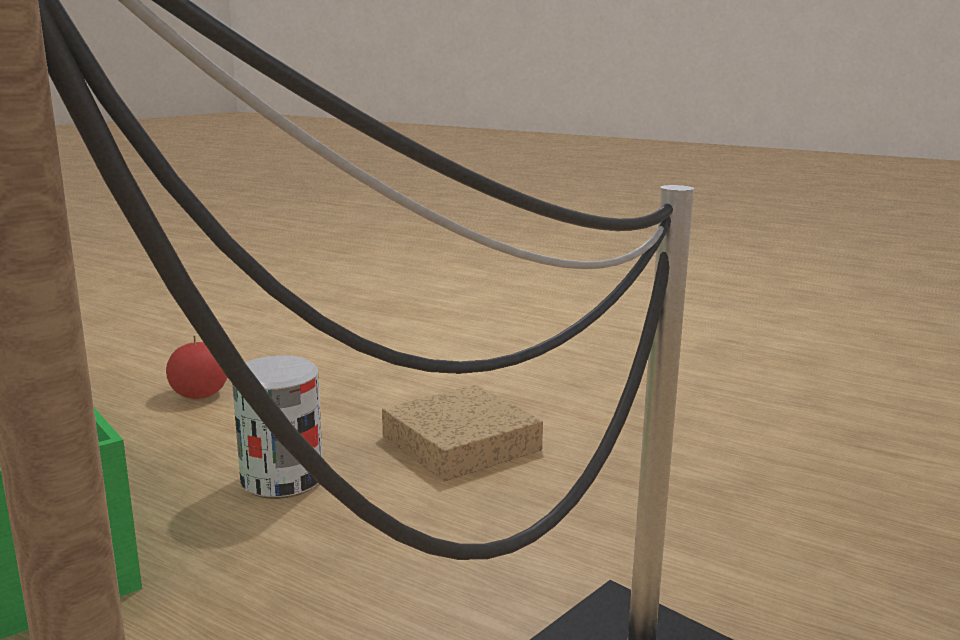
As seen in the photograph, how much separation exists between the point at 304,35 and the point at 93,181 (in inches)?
93.85

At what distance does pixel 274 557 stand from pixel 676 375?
1.191 feet

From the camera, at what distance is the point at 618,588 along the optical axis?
616 millimetres

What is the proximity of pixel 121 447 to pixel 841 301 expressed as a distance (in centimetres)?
113.2

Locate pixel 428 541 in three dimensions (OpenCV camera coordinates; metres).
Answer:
(-0.022, 0.094, 0.367)

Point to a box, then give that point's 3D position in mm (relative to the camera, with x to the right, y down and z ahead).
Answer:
(461,431), at (-18, 106, 823)

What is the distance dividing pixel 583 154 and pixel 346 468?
2530 millimetres

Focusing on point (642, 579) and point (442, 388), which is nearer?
point (642, 579)

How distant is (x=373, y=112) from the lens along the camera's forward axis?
14.613 feet

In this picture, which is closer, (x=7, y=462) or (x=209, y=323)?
(x=7, y=462)

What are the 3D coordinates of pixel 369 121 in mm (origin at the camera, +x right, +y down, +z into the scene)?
(-38, -68, 296)

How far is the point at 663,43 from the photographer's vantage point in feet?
11.715

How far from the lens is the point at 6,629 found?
0.581 meters

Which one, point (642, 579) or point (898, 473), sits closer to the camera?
point (642, 579)

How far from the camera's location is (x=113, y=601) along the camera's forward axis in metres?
0.255

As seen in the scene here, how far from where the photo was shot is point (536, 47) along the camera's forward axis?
3878mm

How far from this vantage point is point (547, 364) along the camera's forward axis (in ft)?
3.571

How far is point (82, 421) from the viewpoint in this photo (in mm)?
235
